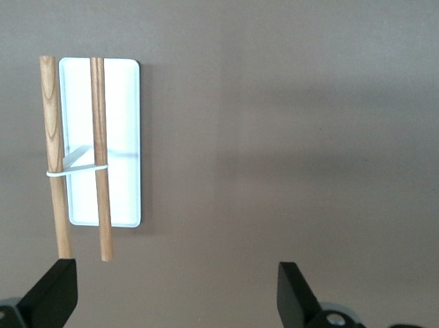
Distance the end effector must still advance to come level with the rack at (100, 143) in cm? Roughly is fine. about 22 cm
Align with the rack at (100, 143): left or right? left
